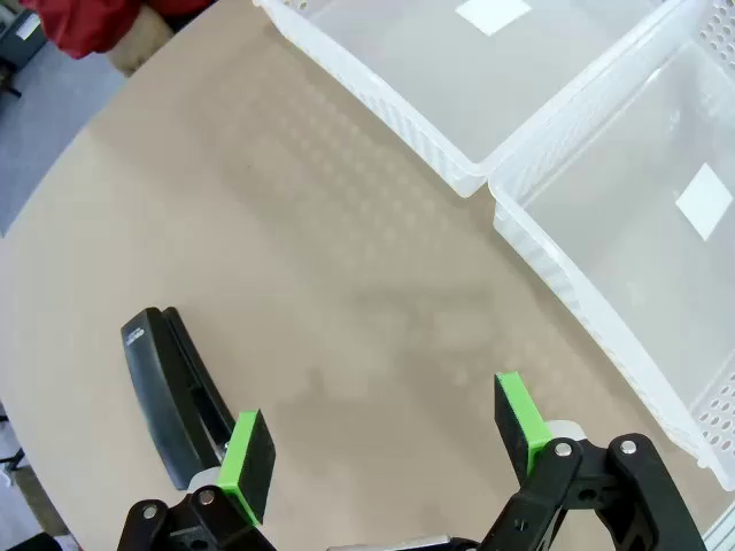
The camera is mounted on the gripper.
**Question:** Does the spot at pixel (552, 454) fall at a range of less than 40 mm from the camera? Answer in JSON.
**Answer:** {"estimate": false}

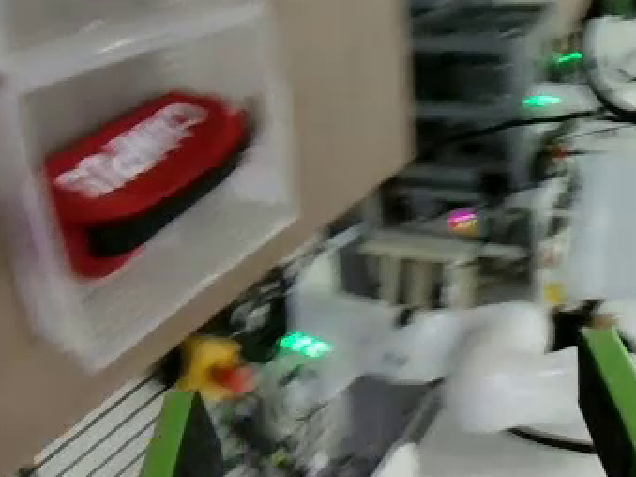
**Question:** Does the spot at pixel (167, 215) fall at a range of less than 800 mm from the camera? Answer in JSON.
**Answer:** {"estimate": true}

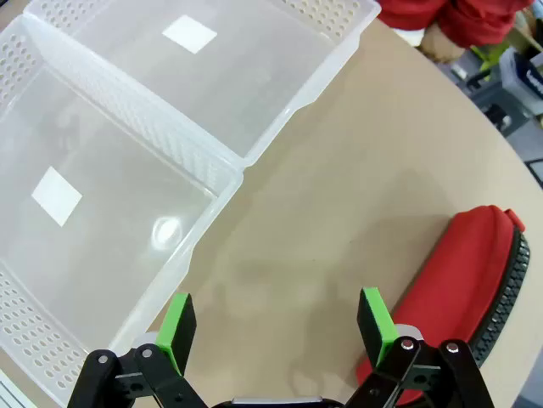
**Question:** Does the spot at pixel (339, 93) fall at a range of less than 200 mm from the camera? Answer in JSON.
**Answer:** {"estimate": false}

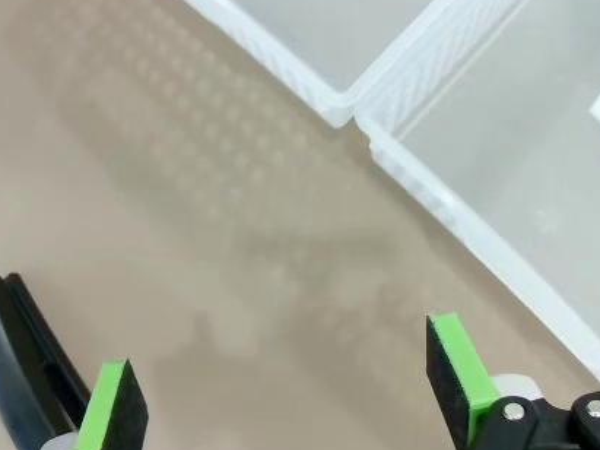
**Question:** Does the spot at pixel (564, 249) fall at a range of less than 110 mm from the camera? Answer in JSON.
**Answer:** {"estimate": false}

